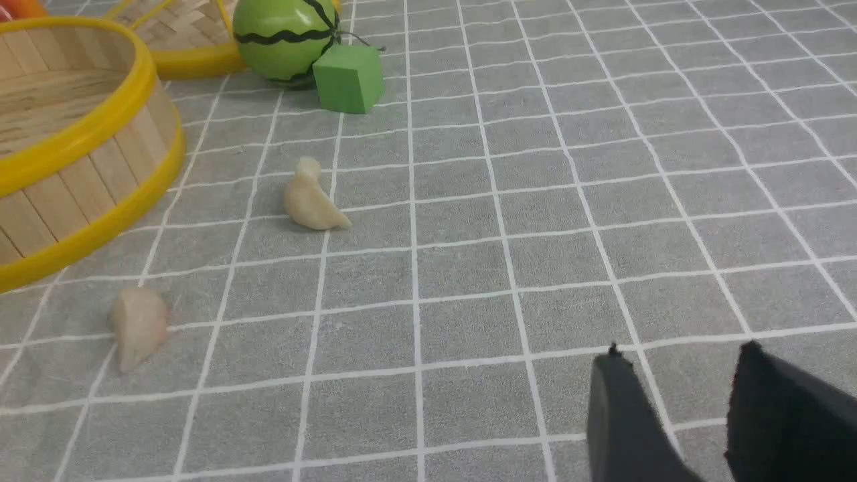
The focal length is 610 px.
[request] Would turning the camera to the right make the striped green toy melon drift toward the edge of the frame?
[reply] yes
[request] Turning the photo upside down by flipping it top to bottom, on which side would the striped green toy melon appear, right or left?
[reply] left
